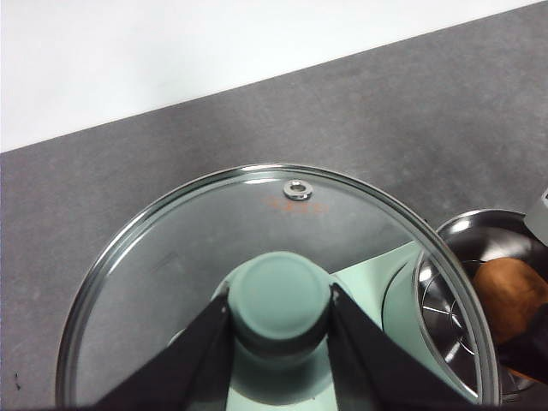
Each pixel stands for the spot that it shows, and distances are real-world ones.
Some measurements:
The point at x=246, y=233 and the point at x=29, y=135 sit about 43.9 cm from each other.
Measured in 3D, the distance from the point at x=230, y=343 to the point at x=154, y=384 is 4.0 cm.
Relative to the camera, the point at x=230, y=343 sits at a depth of 11.2 cm.
In camera coordinates, the point at x=246, y=233 has a depth of 17.4 cm.
Measured from the camera, the farther of the point at x=154, y=384 and the point at x=29, y=135 is the point at x=29, y=135.
The camera sees the point at x=58, y=167 at a depth of 48.1 cm.
